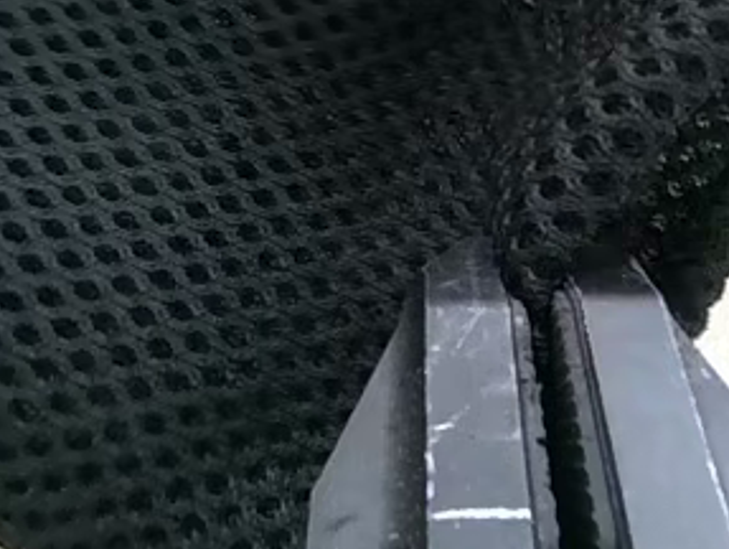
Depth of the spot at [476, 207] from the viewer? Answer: 10.1 cm
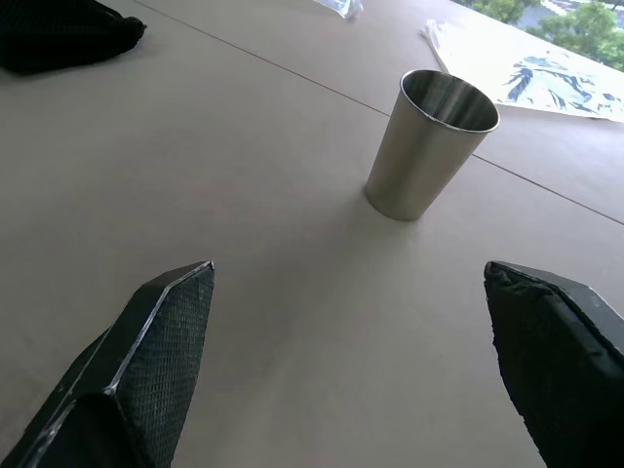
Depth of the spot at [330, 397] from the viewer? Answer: 17.6 cm
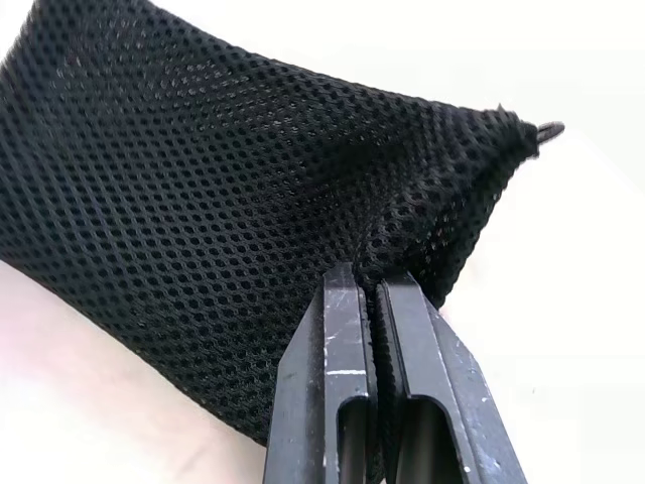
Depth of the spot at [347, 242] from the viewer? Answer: 10.3 cm
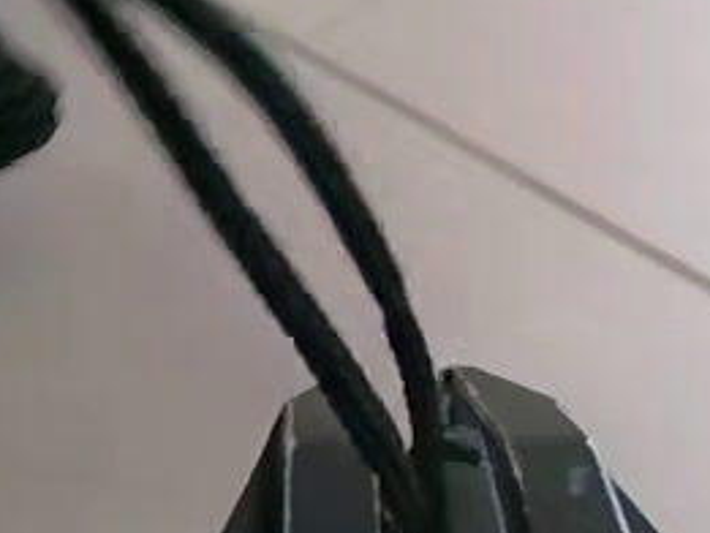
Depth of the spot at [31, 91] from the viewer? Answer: 15.3 cm
